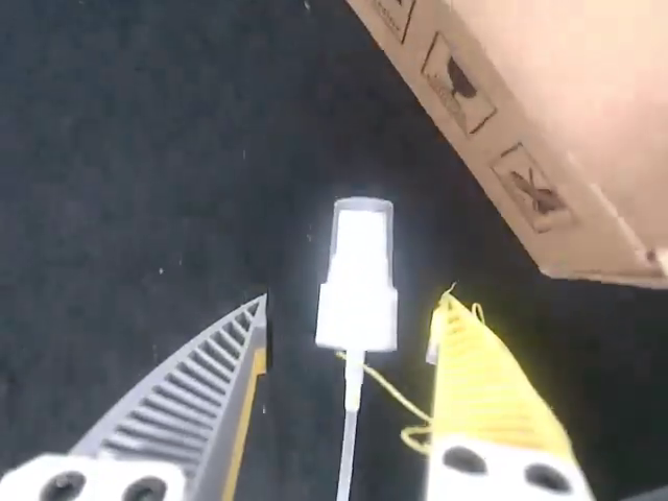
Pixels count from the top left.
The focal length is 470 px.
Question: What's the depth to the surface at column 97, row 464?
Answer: 7.1 cm

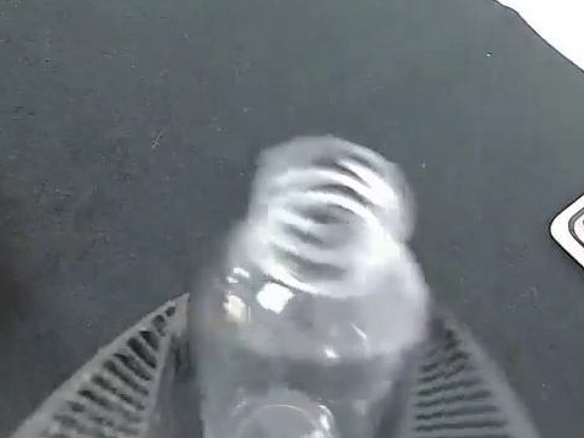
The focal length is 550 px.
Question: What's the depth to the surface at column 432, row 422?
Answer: 9.5 cm

